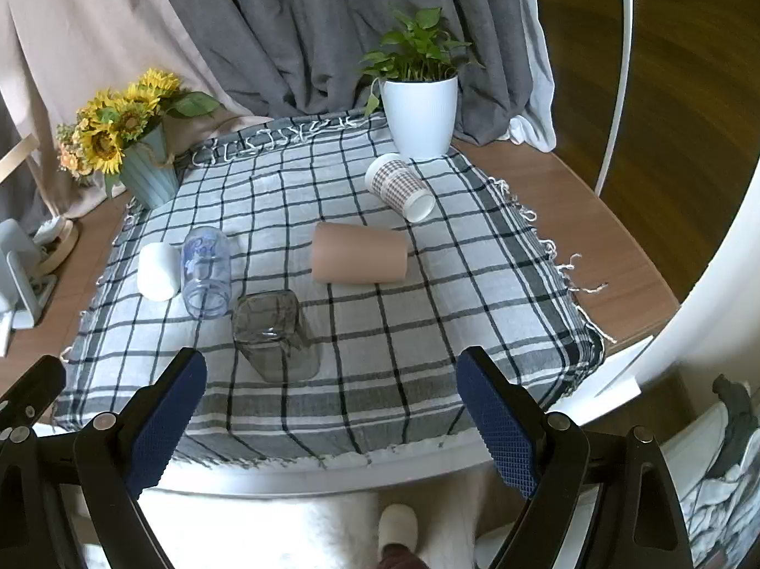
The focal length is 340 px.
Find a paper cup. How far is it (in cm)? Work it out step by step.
Position in the image: (399, 194)
Edge pixels: (371, 163), (431, 211)
Size in pixels = √((431 - 371)² + (211 - 163)²) = 77 px
True size ≈ 11.0 cm
Depth = focal length · true size / size in pixels = 340 · 11.0 / 77 = 48.6 cm
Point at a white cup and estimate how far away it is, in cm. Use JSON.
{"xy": [159, 271], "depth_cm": 42.2}
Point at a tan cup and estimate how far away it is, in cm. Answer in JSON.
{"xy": [360, 253], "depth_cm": 37.1}
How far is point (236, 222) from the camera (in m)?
0.550
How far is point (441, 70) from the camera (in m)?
0.498
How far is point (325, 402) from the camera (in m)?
0.313
